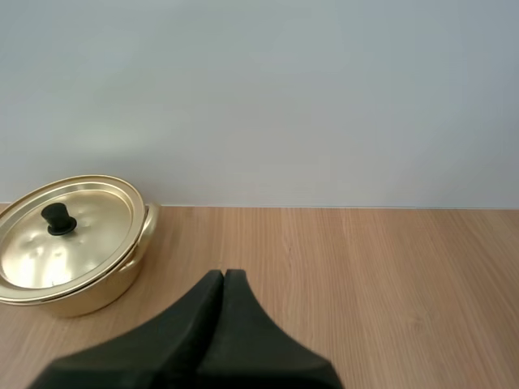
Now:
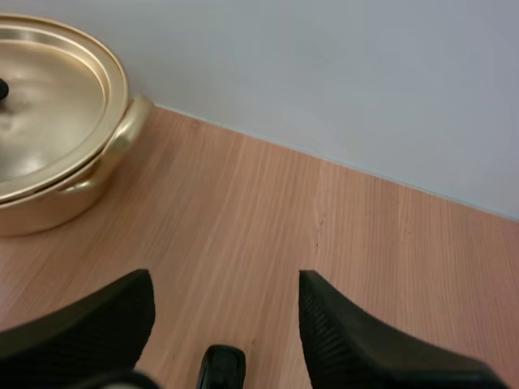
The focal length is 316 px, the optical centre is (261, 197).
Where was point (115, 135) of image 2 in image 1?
[144, 228]
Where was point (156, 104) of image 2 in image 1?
[162, 205]
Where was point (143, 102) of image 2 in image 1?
[154, 206]
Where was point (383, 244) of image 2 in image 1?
[336, 251]
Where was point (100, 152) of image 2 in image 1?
[137, 241]
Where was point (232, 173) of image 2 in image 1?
[221, 234]
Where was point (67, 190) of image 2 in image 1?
[122, 269]
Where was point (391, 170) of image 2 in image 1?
[330, 201]
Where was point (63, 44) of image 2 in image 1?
[101, 186]
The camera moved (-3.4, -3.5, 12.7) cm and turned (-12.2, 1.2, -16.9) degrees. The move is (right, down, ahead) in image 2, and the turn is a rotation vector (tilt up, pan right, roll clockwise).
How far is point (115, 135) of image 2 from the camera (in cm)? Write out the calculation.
In image 1: (144, 228)
Lens distortion: small
With the camera's turn undone = (144, 228) rotated by (12.2, -1.2, 16.9) degrees = (141, 124)
Disparity in x = 141 − 115 = 26 px
Pixels from centre = 141 − 261 = -120 px
Depth = (focal length × move right − pixels from centre × move ahead) / disparity = (316 × (-3.4) − (-120) × 12.7) / 26 = (-1074.4 − (-1524)) / 26 = 449.6 / 26 = 17.3 cm
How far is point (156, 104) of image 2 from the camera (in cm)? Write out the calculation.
In image 1: (162, 205)
Lens distortion: small
With the camera's turn undone = (162, 205) rotated by (12.2, -1.2, 16.9) degrees = (164, 106)
Disparity in x = 164 − 156 = 8 px, too small to triangulate
Depth ≈ 32.1 cm
